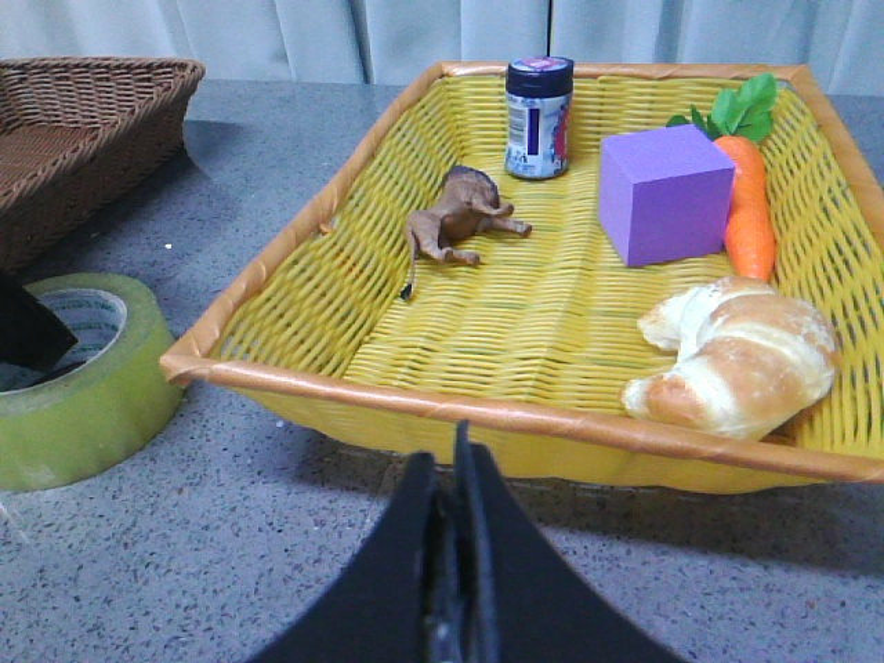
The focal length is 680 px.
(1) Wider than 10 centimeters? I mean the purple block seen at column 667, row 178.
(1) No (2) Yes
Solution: (1) No
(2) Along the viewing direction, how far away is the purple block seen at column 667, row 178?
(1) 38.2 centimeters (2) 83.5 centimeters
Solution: (1) 38.2 centimeters
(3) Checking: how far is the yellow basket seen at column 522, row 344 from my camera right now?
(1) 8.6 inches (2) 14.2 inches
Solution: (2) 14.2 inches
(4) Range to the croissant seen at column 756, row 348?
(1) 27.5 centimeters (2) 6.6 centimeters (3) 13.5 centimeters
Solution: (1) 27.5 centimeters
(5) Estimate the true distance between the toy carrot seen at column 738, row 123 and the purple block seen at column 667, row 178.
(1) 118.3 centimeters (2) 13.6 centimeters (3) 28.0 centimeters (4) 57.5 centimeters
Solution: (2) 13.6 centimeters
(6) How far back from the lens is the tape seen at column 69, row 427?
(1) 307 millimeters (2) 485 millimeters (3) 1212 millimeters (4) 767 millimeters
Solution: (1) 307 millimeters
